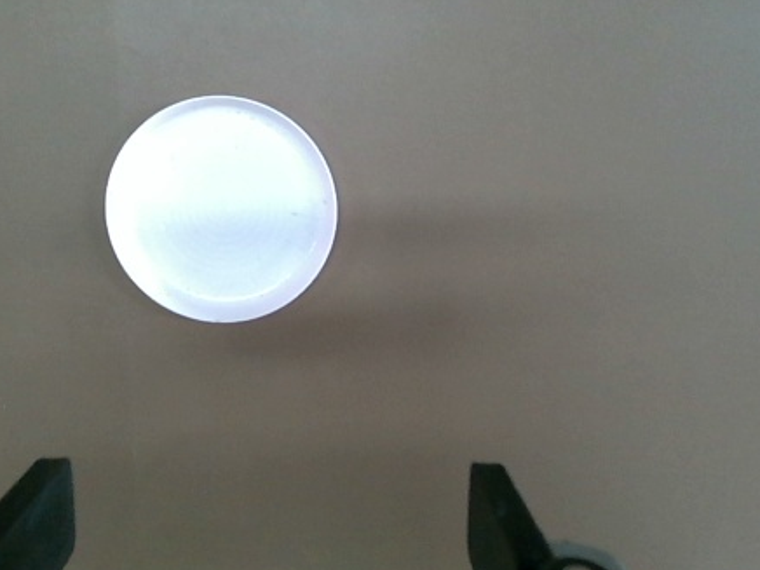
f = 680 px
Say the depth of the pink plate at (x=220, y=211). No need to be exact.
That's 0.56 metres.

Any idea how wide the pink plate at (x=220, y=211) is? No need to be exact.
I'd say 0.19 metres.

